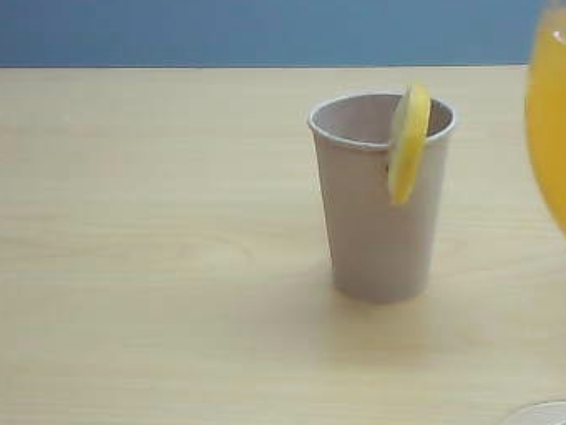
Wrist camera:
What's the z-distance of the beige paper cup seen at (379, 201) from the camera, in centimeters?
35.4 centimeters

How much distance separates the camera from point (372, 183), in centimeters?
35.0 centimeters

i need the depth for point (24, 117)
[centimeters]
68.5 centimeters

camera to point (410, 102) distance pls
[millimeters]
312 millimeters

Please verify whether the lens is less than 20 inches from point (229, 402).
Yes

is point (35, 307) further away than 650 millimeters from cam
No

